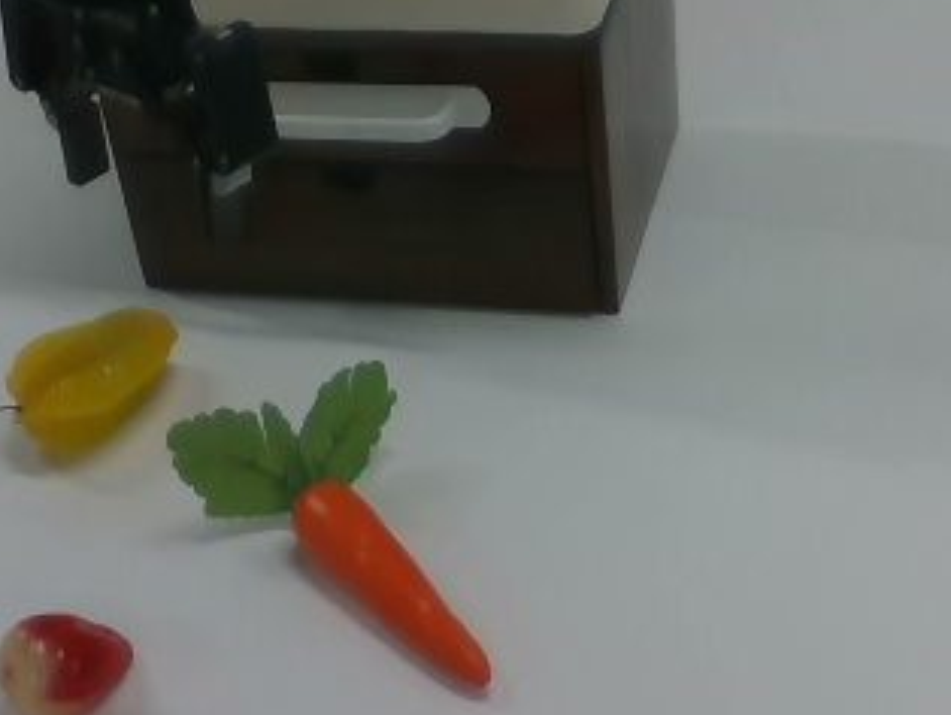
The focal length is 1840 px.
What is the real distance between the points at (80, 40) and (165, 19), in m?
0.049
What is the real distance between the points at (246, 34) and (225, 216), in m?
0.086
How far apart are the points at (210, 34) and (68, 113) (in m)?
0.123
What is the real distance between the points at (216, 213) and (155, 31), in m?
0.088
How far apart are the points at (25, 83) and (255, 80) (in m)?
0.140
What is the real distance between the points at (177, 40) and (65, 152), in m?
0.118
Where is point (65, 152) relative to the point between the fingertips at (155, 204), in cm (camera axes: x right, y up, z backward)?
-4.4, 2.5, -1.2
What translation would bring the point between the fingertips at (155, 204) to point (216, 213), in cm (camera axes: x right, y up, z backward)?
3.2, -0.5, 4.1
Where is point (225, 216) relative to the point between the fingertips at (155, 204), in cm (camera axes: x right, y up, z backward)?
3.6, -0.7, 4.5
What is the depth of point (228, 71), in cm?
76.6
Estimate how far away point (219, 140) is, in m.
0.779
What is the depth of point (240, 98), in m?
0.773
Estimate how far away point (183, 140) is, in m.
0.796
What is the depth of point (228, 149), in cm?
77.7
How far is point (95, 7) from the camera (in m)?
0.764
